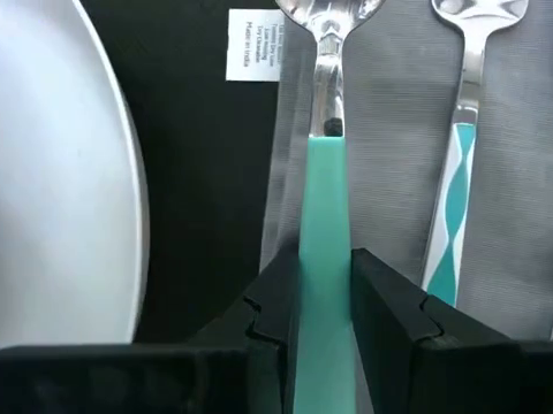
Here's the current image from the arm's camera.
Checking: how far is the grey napkin at (529, 137) from the teal-handled spoon at (322, 115), in meters? 0.065 m
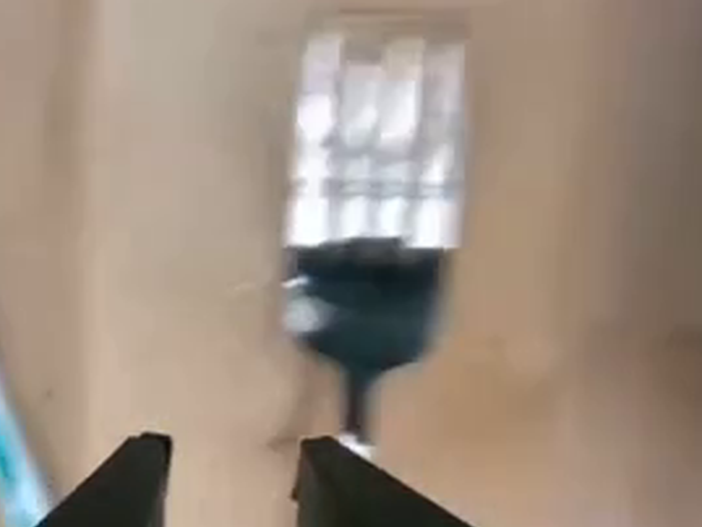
Checking: how far is point (447, 322) from point (601, 249), in meters? 0.029 m
